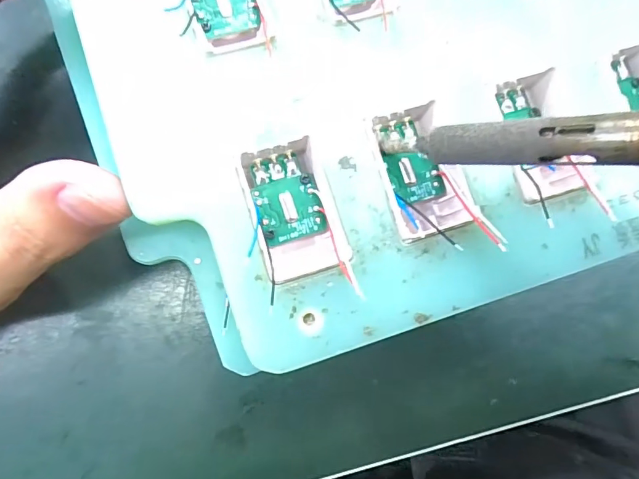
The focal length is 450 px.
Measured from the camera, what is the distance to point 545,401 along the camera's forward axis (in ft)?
0.698

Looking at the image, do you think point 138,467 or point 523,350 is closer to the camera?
point 138,467

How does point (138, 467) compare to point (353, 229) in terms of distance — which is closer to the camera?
point (353, 229)

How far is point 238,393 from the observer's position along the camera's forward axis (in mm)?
188

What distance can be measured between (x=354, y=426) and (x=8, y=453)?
14.3cm

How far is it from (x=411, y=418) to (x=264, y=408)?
0.066 meters

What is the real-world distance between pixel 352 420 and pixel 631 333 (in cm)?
13.8

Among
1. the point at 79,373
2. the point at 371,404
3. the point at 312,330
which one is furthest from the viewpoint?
the point at 371,404

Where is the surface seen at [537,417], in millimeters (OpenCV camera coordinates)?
(99, 81, 211)

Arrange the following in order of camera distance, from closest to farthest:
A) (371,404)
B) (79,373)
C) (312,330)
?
(312,330) → (79,373) → (371,404)

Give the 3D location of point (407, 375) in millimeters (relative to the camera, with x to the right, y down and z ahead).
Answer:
(39, 61, 203)

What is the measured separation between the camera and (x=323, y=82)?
10.5cm

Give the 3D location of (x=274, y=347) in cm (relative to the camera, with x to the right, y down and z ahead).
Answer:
(-1.0, 2.4, 9.8)

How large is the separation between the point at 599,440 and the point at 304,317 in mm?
313

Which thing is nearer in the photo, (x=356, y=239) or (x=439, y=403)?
(x=356, y=239)

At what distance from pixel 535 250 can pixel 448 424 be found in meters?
0.123

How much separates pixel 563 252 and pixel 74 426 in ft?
0.612

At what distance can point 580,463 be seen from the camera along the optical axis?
11.80 inches

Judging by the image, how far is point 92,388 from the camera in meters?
0.179

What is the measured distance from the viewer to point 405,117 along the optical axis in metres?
0.117

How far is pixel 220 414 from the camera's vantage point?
186 millimetres

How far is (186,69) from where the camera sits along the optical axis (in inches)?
4.03

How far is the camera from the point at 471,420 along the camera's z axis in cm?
20.6
